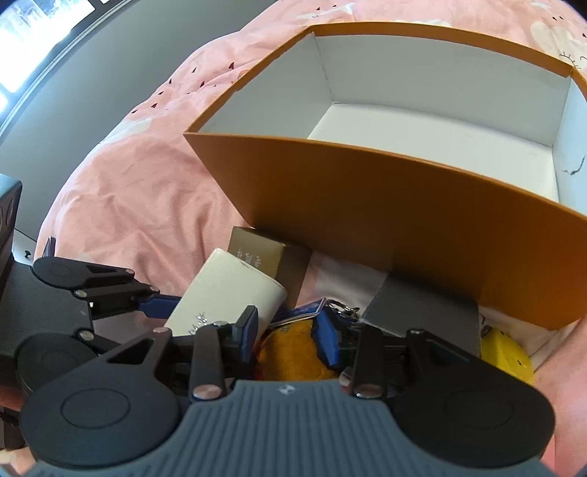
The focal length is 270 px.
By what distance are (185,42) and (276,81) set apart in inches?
54.48

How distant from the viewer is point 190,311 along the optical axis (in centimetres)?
17.4

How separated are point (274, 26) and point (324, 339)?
564 millimetres

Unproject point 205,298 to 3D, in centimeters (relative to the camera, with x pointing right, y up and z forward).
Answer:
(-5.5, -3.4, 17.7)

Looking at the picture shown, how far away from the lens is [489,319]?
0.166 meters

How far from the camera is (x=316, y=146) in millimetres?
121

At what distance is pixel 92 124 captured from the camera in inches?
37.63

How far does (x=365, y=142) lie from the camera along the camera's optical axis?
0.938 ft

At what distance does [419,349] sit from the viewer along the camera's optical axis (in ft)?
0.238

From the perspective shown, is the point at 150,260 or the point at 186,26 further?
the point at 186,26

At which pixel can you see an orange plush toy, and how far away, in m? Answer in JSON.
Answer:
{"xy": [294, 352], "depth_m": 0.178}

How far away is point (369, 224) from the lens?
0.160 m

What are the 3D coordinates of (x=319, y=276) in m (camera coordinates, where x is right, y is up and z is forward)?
(0.026, -0.025, 0.233)

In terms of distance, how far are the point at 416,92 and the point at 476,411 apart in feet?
1.068

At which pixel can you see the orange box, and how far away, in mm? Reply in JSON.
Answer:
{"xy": [404, 206], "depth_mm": 127}

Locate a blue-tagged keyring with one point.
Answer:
[304,311]

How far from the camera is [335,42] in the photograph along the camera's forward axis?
9.71 inches

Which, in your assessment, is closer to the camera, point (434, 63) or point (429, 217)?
point (429, 217)

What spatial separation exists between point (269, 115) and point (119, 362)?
24.8 centimetres
